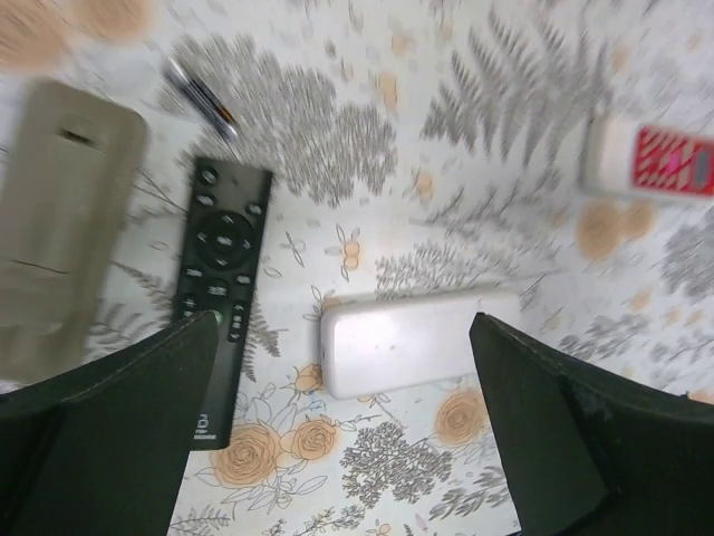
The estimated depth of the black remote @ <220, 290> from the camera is 22.0 cm.
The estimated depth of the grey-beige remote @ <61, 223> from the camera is 18.6 cm.
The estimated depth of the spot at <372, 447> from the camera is 28.2 cm.
